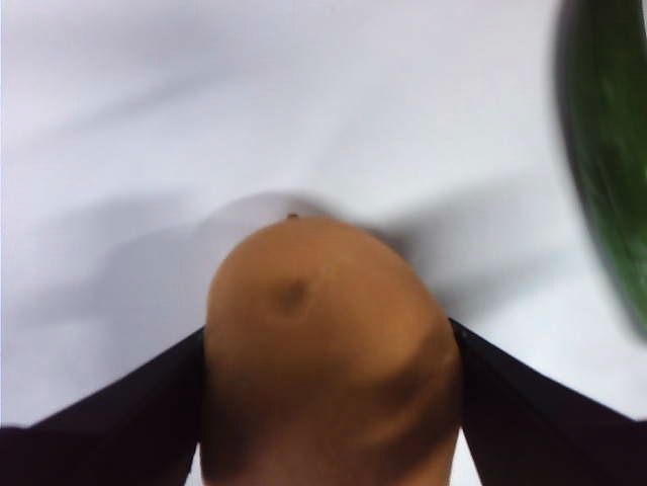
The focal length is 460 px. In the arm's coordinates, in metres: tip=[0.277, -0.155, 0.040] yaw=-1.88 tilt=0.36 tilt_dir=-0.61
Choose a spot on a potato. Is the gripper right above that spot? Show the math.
Potato: pixel (329, 354)
Spot straight below the gripper: (330, 336)
Gap right in the image: about -0.005 m
Gap up in the image: about 0.006 m (measured parallel to the ground, though from here the point appears below the landing spot)
Image right, in the arm's axes = (cos(yaw), sin(yaw)) = (cos(-1.88), sin(-1.88)) = (-0.304, -0.953)
Image up, in the arm's axes = (-sin(yaw), cos(yaw)) = (0.953, -0.304)
Move = gap right * image right + gap up * image up = -0.005 * (-0.304, -0.953) + 0.006 * (0.953, -0.304) = (0.007, 0.003) m
New position = tip + move = (0.277, -0.155) + (0.007, 0.003) = (0.284, -0.152) m
Length of the move = sqrt(0.007^2 + 0.003^2) = 0.008 m
Lined up (within 0.02 m)? 0.008 < 0.02, so yes
